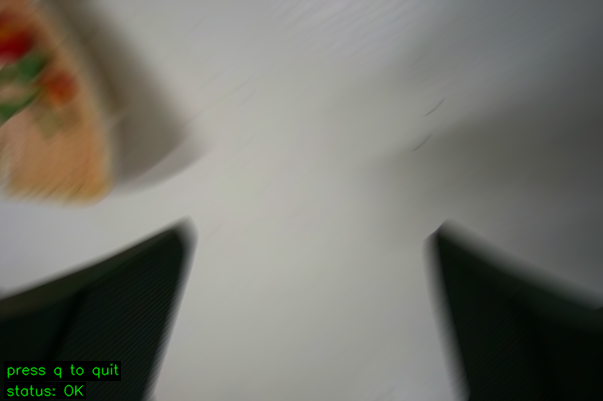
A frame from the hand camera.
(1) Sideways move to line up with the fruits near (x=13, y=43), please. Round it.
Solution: Left by 24 cm.
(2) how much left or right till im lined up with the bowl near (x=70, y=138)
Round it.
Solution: Left by 23 cm.
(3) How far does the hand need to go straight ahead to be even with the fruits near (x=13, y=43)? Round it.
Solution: About 20 cm.
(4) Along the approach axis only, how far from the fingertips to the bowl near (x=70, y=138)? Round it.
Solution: About 19 cm.
